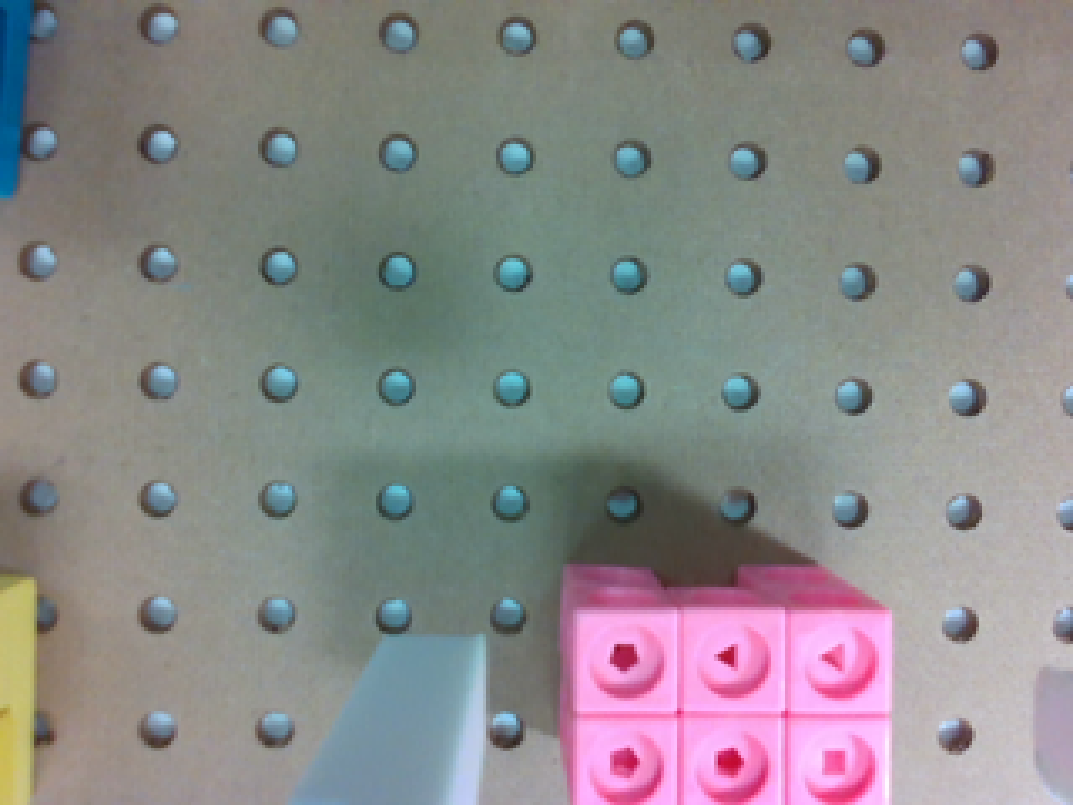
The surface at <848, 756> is 3.7 centimetres above the table.
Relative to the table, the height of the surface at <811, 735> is 3.9 centimetres.
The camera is 22.7 centimetres above the table.
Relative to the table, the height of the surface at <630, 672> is 3.8 centimetres.
